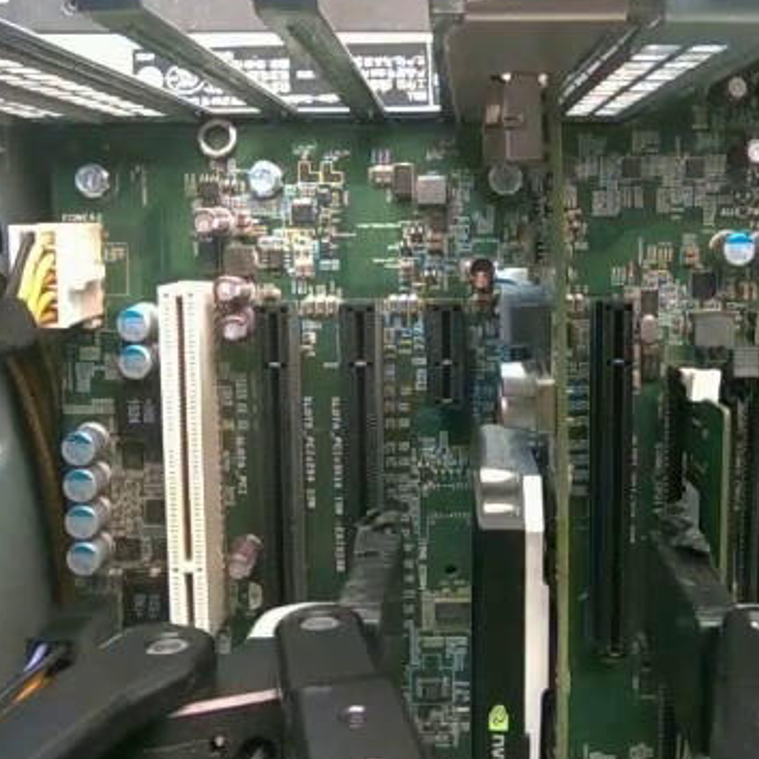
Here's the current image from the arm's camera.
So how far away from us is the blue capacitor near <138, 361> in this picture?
about 201mm

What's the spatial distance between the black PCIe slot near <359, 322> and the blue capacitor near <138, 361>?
about 53mm

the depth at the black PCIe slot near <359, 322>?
about 206mm

